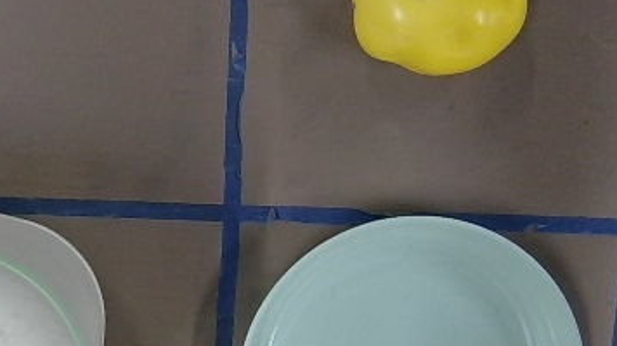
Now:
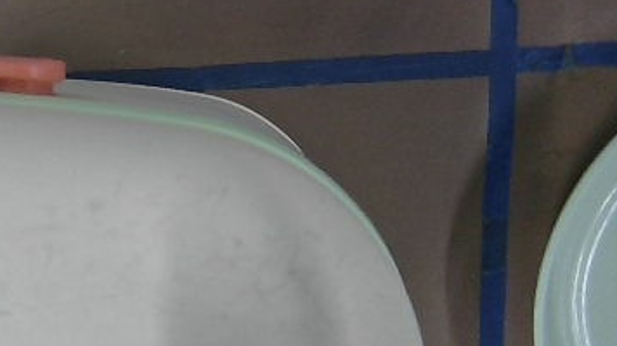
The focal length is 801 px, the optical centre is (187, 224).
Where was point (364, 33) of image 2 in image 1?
[142, 187]
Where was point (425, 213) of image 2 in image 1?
[178, 308]
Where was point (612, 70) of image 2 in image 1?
[301, 224]
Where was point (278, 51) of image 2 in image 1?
[85, 192]
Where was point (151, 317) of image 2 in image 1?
out of view
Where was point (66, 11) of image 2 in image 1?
out of view
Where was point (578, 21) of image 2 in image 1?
[279, 192]
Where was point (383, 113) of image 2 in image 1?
[153, 239]
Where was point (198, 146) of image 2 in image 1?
out of view
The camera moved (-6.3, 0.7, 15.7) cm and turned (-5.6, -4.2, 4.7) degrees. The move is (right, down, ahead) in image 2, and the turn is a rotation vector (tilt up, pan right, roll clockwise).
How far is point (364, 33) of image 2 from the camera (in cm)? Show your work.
Match in image 1: (142, 187)
Lens distortion: small
With the camera's turn undone = (142, 187) rotated by (5.6, 4.2, -4.7) degrees = (194, 110)
Shift in x = 194 - 364 = -170 px
Pixels from centre = 194 - 187 = 7 px
Depth = (focal length × move right - pixels from centre × move ahead) / shift = (801 × (-6.3) - 7 × 15.7) / (-170) = (-5046.3 - 109.9) / (-170) = -5156.2 / (-170) = 30.3 cm
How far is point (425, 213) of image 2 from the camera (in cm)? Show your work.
Match in image 1: (178, 308)
Lens distortion: small
With the camera's turn undone = (178, 308) rotated by (5.6, 4.2, -4.7) degrees = (240, 228)
Shift in x = 240 - 425 = -185 px
Pixels from centre = 240 - 187 = 53 px
Depth = (focal length × move right - pixels from centre × move ahead) / shift = (801 × (-6.3) - 53 × 15.7) / (-185) = (-5046.3 - 832.1) / (-185) = -5878.4 / (-185) = 31.8 cm
